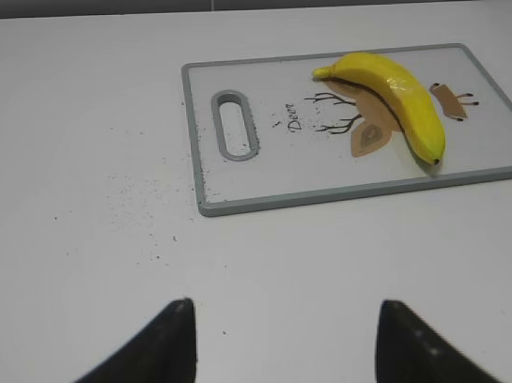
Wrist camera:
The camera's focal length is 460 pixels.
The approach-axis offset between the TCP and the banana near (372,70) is 41.4 centimeters.
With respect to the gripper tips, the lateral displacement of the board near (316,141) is 3.4 centimeters right.
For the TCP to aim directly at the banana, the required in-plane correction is 9.6 centimeters right and 4.1 centimeters up.
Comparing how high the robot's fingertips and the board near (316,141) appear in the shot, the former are lower.
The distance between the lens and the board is 46.7 centimeters.
